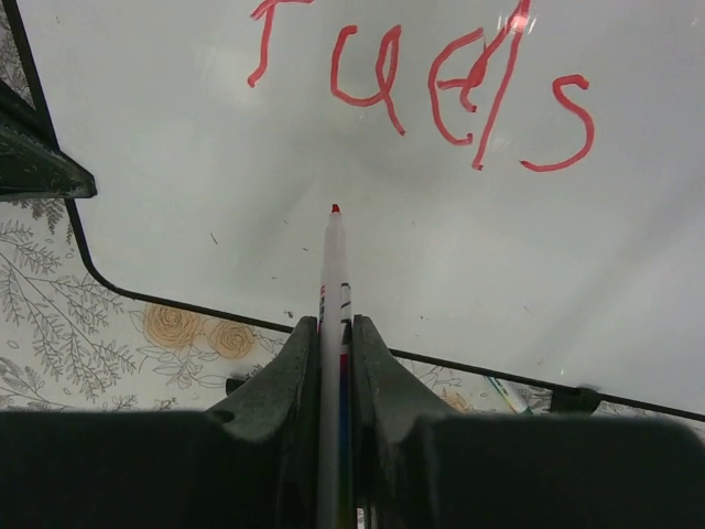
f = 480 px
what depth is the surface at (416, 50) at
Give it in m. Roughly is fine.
0.17 metres, roughly.
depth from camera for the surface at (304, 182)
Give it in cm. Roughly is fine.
The depth is 21 centimetres.
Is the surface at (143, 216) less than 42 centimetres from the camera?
yes
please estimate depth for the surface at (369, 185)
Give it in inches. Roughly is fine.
The camera is 8 inches from the surface at (369, 185).
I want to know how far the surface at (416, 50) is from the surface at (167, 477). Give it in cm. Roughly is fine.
Roughly 17 centimetres.
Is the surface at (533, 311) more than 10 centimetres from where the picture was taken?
yes
